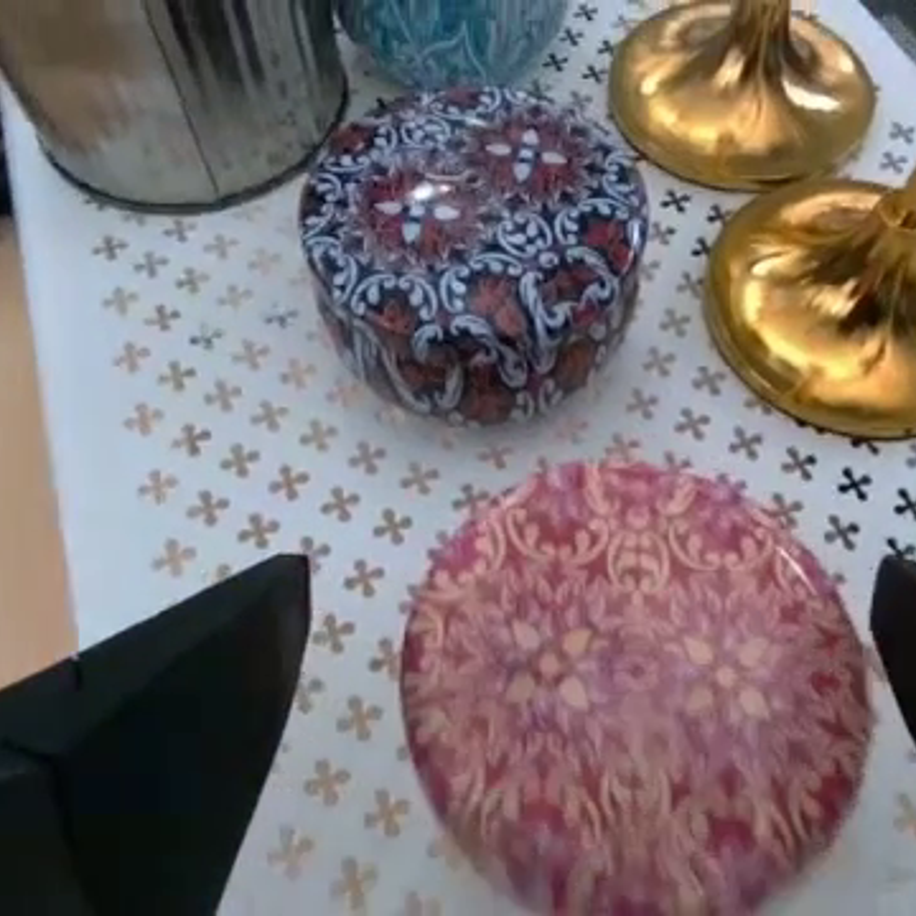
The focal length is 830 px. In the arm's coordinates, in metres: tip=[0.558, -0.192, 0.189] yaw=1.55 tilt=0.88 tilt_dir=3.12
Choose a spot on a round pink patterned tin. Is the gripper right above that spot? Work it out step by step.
Round pink patterned tin: pixel (642, 675)
Spot straight below the gripper: (601, 597)
Error right in the image ≈ 0.003 m
Error up in the image ≈ -0.014 m
Image right, in the arm's axes = (cos(yaw), sin(yaw)) = (cos(1.55), sin(1.55)) = (0.021, 1.000)
Image up, in the arm's axes = (-sin(yaw), cos(yaw)) = (-1.000, 0.021)
Move = error right * image right + error up * image up = 0.003 * (0.021, 1.000) + (-0.014) * (-1.000, 0.021) = (0.014, 0.003) m
Goal = tip + move = (0.558, -0.192) + (0.014, 0.003) = (0.572, -0.189) m
Distance to move = sqrt(0.014^2 + 0.003^2) = 0.014 m
Lined up (within 0.02 m)? 0.014 < 0.02, so yes
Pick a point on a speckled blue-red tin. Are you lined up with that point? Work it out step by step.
Speckled blue-red tin: pixel (474, 242)
Spot straight below the gripper: (601, 597)
Error right in the image ≈ -0.018 m
Error up in the image ≈ 0.061 m
Image right, in the arm's axes = (cos(yaw), sin(yaw)) = (cos(1.55), sin(1.55)) = (0.021, 1.000)
Image up, in the arm's axes = (-sin(yaw), cos(yaw)) = (-1.000, 0.021)
Move = error right * image right + error up * image up = -0.018 * (0.021, 1.000) + 0.061 * (-1.000, 0.021) = (-0.061, -0.017) m
Goal = tip + move = (0.558, -0.192) + (-0.061, -0.017) = (0.497, -0.209) m
Distance to move = sqrt((-0.061)^2 + (-0.017)^2) = 0.063 m
Lined up (within 0.02 m)? 0.063 >= 0.02, so no
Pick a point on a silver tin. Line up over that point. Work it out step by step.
Silver tin: pixel (184, 92)
Spot straight below the gripper: (601, 597)
Error right in the image ≈ -0.081 m
Error up in the image ≈ 0.110 m
Image right, in the arm's axes = (cos(yaw), sin(yaw)) = (cos(1.55), sin(1.55)) = (0.021, 1.000)
Image up, in the arm's axes = (-sin(yaw), cos(yaw)) = (-1.000, 0.021)
Move = error right * image right + error up * image up = -0.081 * (0.021, 1.000) + 0.110 * (-1.000, 0.021) = (-0.112, -0.079) m
Goal = tip + move = (0.558, -0.192) + (-0.112, -0.079) = (0.446, -0.271) m
Distance to move = sqrt((-0.112)^2 + (-0.079)^2) = 0.137 m
Lined up before the move (within 0.02 m)? 0.137 >= 0.02, so no
